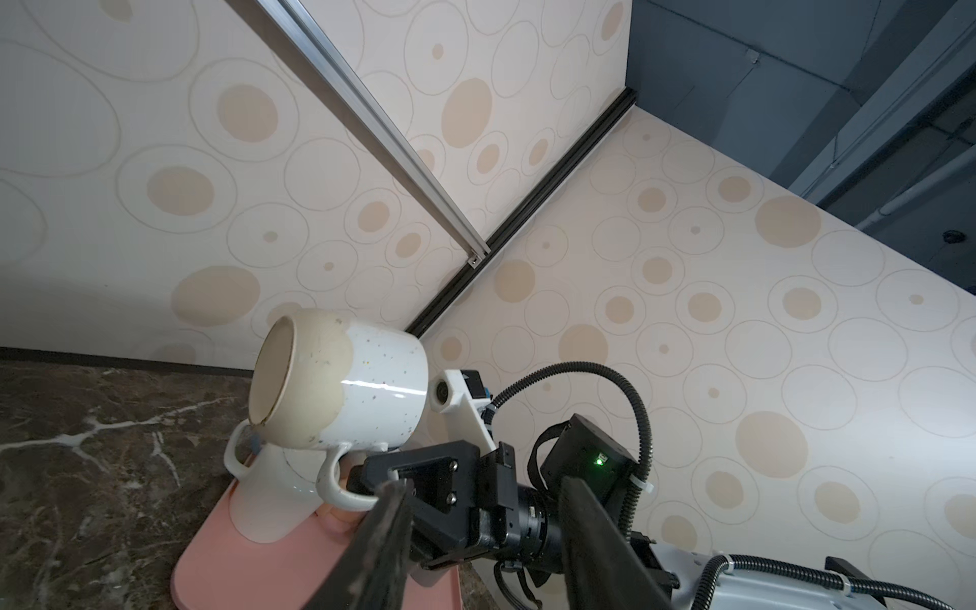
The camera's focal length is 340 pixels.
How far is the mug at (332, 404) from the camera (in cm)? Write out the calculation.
Real size: about 11.1 cm
Edge pixels: (254, 374), (409, 435)
Apparent size = sqrt((409 - 254)^2 + (435 - 374)^2) = 167 px
Distance = focal length * real size / apparent size = 340 * 11.1 / 167 = 22.6 cm
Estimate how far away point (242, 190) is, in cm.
42.0
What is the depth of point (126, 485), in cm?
33.1
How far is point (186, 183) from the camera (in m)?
0.380
